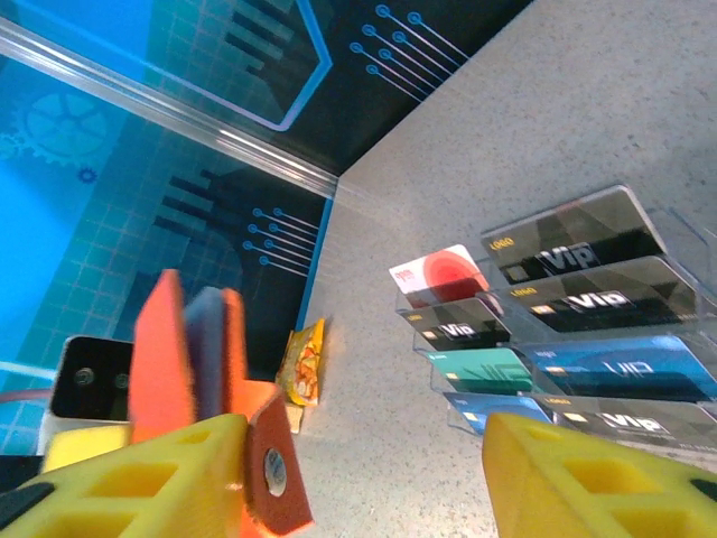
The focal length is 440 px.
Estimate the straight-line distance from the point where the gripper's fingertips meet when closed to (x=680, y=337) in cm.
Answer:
15.7

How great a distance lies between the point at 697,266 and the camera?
0.251 meters

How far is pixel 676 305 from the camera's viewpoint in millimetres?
193

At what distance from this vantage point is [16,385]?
2.131 feet

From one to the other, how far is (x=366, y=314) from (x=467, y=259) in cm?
33.5

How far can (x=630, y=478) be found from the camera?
6.7 cm

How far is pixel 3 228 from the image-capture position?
68.5 centimetres

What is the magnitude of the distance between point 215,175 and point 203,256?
0.555 ft

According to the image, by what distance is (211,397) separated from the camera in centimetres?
11.2

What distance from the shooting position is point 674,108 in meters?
0.298

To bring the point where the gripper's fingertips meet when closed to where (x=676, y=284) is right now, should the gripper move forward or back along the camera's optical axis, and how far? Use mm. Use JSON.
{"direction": "forward", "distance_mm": 89}

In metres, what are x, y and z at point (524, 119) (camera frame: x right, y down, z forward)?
(0.166, -0.155, 0.440)

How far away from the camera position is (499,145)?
46.3 centimetres

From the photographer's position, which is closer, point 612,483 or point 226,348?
point 612,483

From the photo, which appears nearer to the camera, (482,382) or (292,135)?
(482,382)

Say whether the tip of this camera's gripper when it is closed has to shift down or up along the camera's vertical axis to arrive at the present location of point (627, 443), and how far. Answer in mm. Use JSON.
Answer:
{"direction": "down", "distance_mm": 63}

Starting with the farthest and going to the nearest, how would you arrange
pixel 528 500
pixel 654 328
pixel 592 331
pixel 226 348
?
pixel 592 331
pixel 654 328
pixel 226 348
pixel 528 500

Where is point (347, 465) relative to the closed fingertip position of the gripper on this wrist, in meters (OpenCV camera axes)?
(-0.016, 0.189, 0.416)

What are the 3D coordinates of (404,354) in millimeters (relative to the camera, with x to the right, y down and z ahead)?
(49, 90, 485)

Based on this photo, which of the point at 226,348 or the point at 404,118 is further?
the point at 404,118

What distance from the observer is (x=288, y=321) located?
34.55 inches

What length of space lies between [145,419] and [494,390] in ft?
0.761

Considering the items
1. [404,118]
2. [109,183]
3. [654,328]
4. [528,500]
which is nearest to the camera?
[528,500]

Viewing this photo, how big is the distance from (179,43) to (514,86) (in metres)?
0.541

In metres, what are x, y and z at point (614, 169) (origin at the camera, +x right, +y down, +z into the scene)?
(0.190, -0.077, 0.324)

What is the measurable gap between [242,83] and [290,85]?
0.090m

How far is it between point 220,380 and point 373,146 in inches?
29.24
